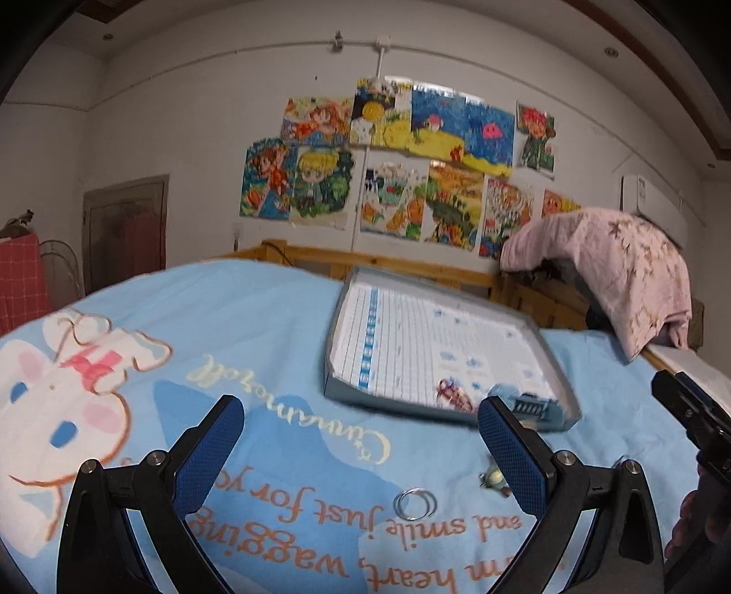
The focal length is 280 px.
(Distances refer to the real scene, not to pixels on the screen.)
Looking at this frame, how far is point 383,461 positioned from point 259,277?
320 millimetres

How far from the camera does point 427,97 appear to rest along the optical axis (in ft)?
3.115

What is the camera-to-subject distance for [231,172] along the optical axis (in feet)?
3.583

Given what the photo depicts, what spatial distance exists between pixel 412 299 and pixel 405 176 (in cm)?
85.1

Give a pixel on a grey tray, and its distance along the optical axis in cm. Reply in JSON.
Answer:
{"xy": [337, 321], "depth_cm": 34.6}

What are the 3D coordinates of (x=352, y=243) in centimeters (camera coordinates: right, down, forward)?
(-3.8, -32.7, 119.4)

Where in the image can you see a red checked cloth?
(23, 278)

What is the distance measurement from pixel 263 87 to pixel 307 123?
33.8 cm

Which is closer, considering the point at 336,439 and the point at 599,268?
the point at 336,439

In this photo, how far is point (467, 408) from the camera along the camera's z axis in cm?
30.1

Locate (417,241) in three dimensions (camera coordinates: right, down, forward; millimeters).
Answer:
(242, -335, 1181)

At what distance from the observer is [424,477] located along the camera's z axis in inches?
8.34

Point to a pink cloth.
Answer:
(630, 265)

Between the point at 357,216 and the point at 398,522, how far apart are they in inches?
45.27

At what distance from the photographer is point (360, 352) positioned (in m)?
0.338

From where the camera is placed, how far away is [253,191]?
1123mm

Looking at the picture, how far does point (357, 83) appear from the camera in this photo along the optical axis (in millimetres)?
940

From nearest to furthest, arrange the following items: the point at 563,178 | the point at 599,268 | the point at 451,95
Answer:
the point at 599,268 → the point at 451,95 → the point at 563,178

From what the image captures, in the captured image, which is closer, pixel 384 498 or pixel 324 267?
pixel 384 498

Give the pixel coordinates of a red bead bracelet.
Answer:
[450,394]

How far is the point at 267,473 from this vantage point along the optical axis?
6.75 inches

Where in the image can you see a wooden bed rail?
[411, 270]
